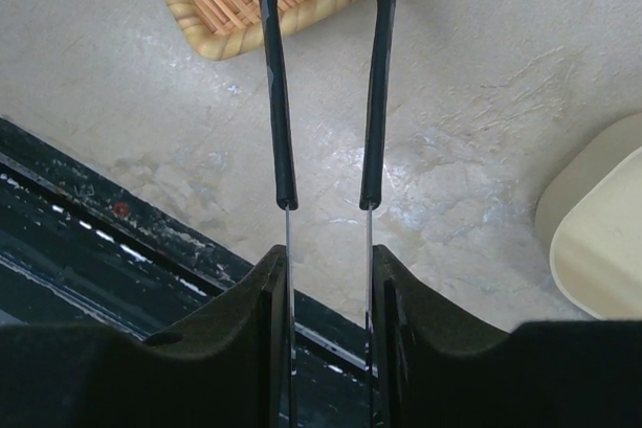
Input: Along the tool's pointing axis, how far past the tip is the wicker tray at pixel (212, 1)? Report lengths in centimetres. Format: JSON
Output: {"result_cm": 11.6}
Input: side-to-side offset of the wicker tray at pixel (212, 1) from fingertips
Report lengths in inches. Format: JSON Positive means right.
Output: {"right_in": -2.1}
